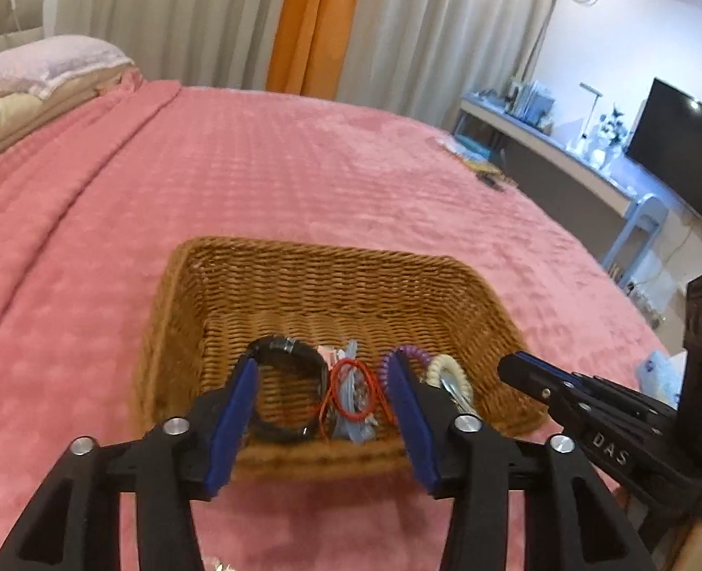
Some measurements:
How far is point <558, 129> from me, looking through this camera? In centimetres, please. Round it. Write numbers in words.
one hundred seventy-three centimetres
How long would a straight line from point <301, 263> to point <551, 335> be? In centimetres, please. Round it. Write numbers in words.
thirty-four centimetres
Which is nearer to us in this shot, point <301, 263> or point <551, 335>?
point <301, 263>
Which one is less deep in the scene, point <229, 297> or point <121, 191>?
point <229, 297>
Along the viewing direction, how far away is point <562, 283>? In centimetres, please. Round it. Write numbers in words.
fifty-two centimetres
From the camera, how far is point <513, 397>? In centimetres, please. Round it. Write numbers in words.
twenty-four centimetres
